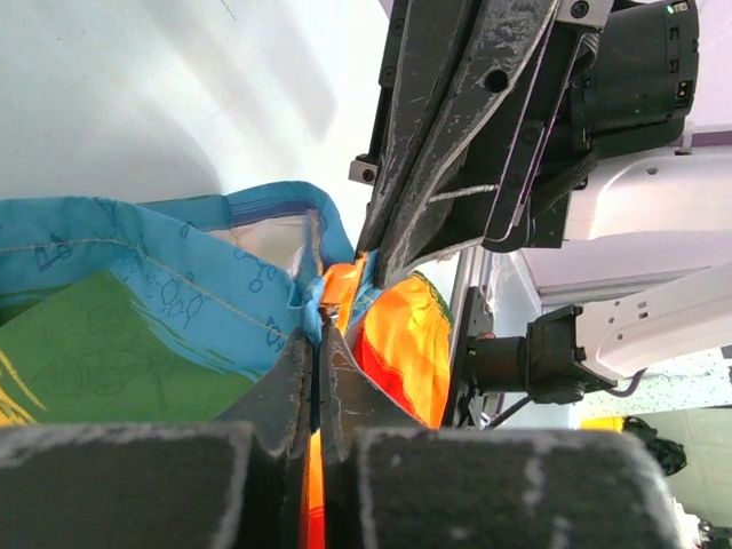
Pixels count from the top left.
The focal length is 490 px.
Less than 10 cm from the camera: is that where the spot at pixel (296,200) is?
no
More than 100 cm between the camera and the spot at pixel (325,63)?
no
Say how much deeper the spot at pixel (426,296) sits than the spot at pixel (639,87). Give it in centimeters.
24.9
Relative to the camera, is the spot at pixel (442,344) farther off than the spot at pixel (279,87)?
yes
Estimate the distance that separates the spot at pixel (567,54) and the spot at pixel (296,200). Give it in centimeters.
17.9
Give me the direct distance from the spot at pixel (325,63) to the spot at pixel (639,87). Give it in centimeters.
27.3
